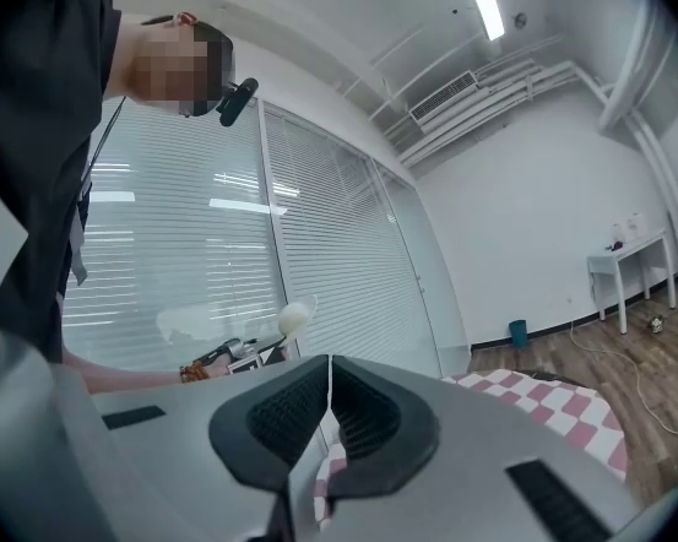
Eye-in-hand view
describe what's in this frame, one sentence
A wide-angle gripper view of a white room with glass partitions and blinds, where a person in dark clothes leans in on the left next to a pink-and-white checkered surface.
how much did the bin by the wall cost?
Can't tell from the photo.
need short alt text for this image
Fisheye view past dark gripper fingers into a room with a person on the left.
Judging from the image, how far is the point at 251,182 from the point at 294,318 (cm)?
57.9 centimetres
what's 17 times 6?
102
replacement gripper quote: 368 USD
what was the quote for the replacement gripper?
The quote was 368 USD.
